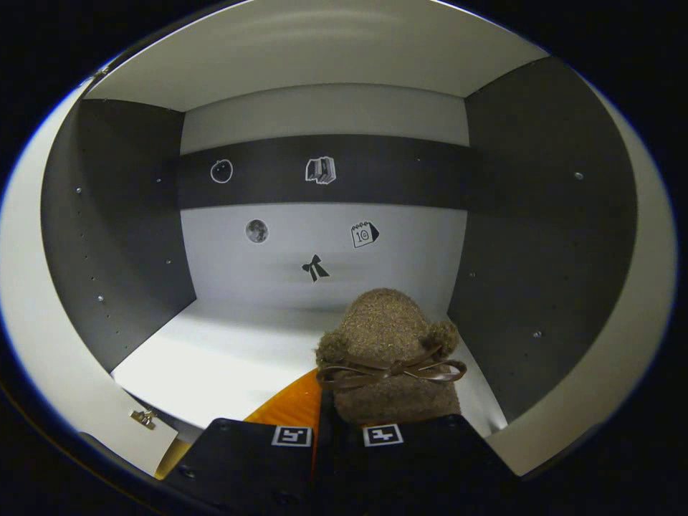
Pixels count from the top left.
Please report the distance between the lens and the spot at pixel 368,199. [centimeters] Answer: 33.4cm.
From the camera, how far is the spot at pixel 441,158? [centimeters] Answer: 30.5cm.
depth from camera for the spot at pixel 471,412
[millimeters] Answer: 168mm.
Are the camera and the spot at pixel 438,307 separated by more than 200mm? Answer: Yes.
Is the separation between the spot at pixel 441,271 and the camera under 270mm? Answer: No.
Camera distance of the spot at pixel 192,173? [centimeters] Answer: 31.7cm.
